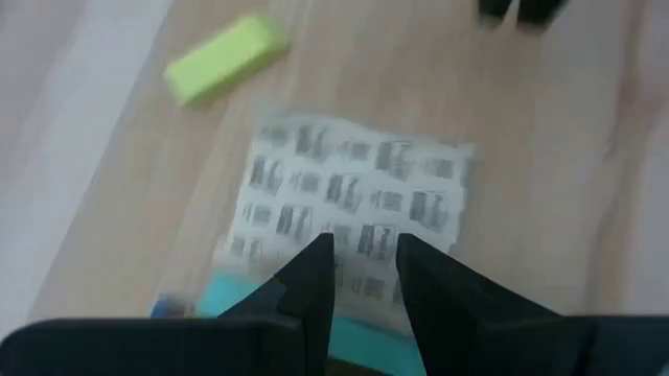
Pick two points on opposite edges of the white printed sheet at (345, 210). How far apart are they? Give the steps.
True size ≈ 7.9 cm
Edges: (243, 177), (451, 245)
Apparent size = √((451 − 243)² + (245 − 177)²) = 219 px
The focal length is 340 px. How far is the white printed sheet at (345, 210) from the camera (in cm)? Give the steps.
Depth = focal length × true size / apparent size = 340 × 7.9 / 219 = 12.3 cm
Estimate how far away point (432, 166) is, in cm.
12.0
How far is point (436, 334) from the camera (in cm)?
7.6
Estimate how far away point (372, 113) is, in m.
0.128
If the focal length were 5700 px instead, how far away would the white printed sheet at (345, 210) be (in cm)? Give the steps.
Depth = focal length × true size / apparent size = 5700 × 7.9 / 219 = 205.6 cm
